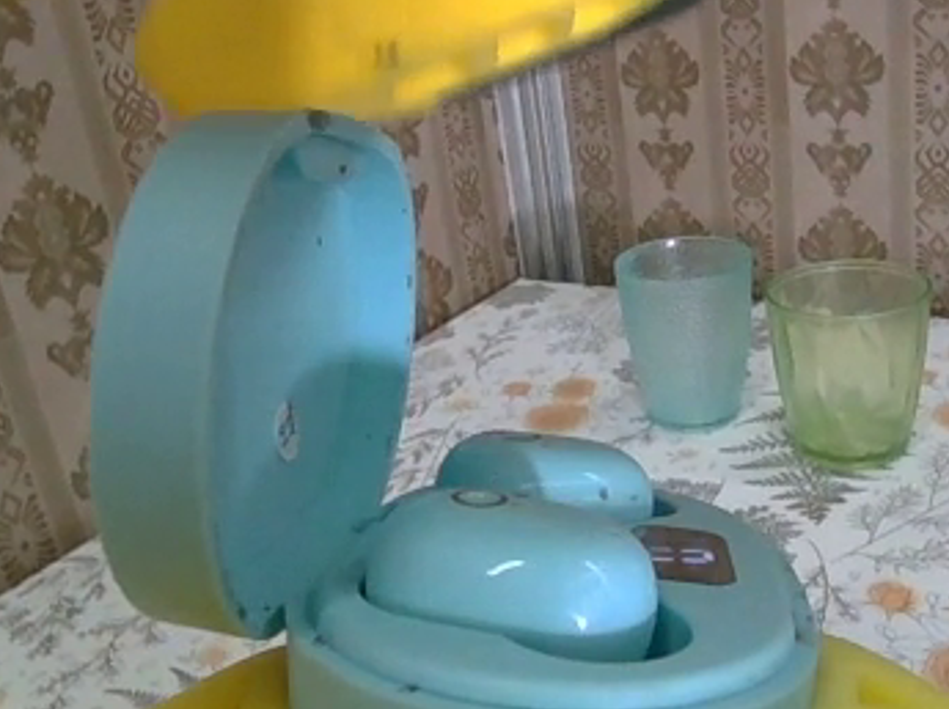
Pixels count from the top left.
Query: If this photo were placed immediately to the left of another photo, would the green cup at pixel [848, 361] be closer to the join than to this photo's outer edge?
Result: yes
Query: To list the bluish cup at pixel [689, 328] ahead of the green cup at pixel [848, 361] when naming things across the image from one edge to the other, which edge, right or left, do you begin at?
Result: left
